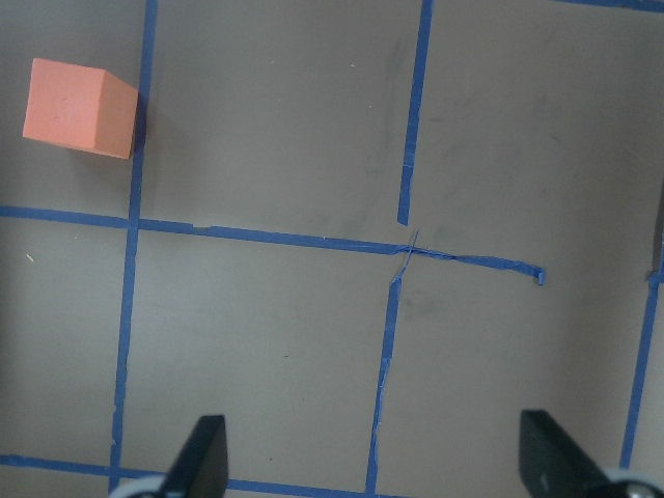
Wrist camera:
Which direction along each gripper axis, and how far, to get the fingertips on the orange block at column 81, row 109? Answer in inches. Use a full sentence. The hand-frame displacement from the fingertips to the orange block at column 81, row 109 is 8 inches to the left, 6 inches up and 9 inches forward.
